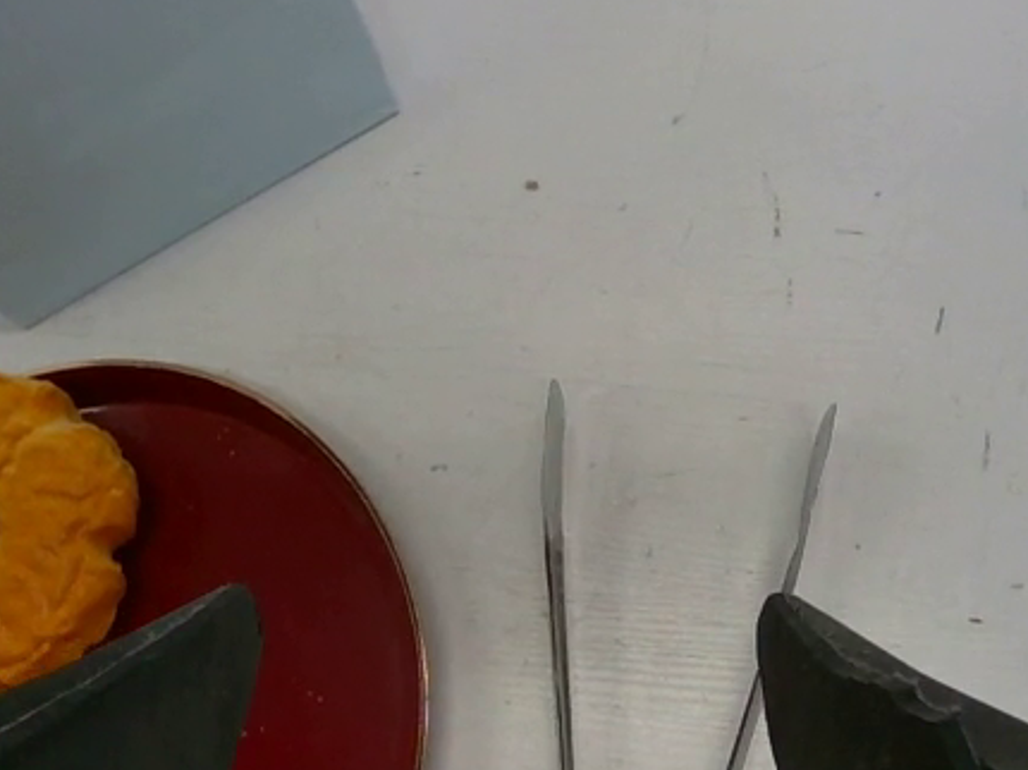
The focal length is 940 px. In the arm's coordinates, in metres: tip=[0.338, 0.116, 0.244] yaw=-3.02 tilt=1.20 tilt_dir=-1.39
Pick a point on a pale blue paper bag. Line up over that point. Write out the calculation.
Pale blue paper bag: at (34, 101)
Spot straight below the gripper: (606, 733)
Error right in the image ~ -0.203 m
Error up in the image ~ 0.220 m
Image right, in the arm's axes = (cos(yaw), sin(yaw)) = (cos(-3.02), sin(-3.02)) = (-0.993, -0.121)
Image up, in the arm's axes = (-sin(yaw), cos(yaw)) = (0.121, -0.993)
Move = error right * image right + error up * image up = -0.203 * (-0.993, -0.121) + 0.220 * (0.121, -0.993) = (0.228, -0.194) m
New position = tip + move = (0.338, 0.116) + (0.228, -0.194) = (0.566, -0.078) m
Distance to move = sqrt(0.228**2 + (-0.194)**2) = 0.299 m
Lined up before moving (within 0.02 m)? 0.299 >= 0.02, so no
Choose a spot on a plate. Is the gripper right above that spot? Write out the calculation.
Plate: at (247, 503)
Spot straight below the gripper: (606, 733)
Error right in the image ~ -0.154 m
Error up in the image ~ 0.095 m
Image right, in the arm's axes = (cos(yaw), sin(yaw)) = (cos(-3.02), sin(-3.02)) = (-0.993, -0.121)
Image up, in the arm's axes = (-sin(yaw), cos(yaw)) = (0.121, -0.993)
Move = error right * image right + error up * image up = -0.154 * (-0.993, -0.121) + 0.095 * (0.121, -0.993) = (0.164, -0.076) m
New position = tip + move = (0.338, 0.116) + (0.164, -0.076) = (0.502, 0.040) m
Distance to move = sqrt(0.164**2 + (-0.076)**2) = 0.181 m
Lined up (within 0.02 m)? 0.181 >= 0.02, so no
